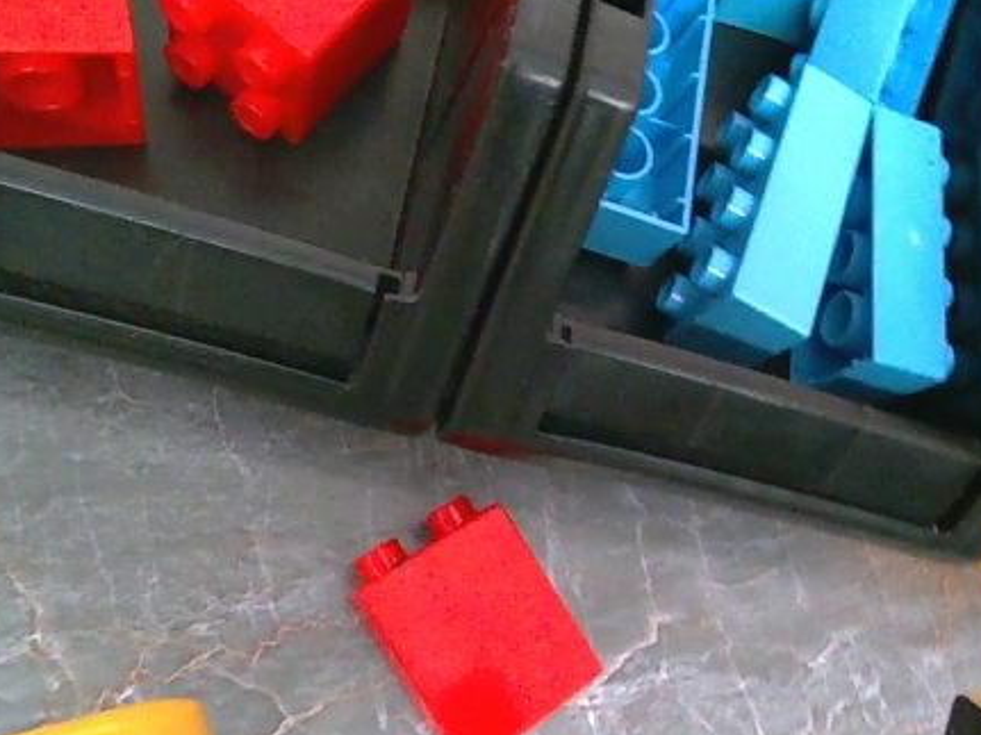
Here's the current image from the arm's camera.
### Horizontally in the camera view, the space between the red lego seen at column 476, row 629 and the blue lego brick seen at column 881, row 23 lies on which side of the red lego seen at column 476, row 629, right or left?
Right.

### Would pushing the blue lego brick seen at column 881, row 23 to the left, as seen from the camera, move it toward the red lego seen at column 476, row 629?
Yes.

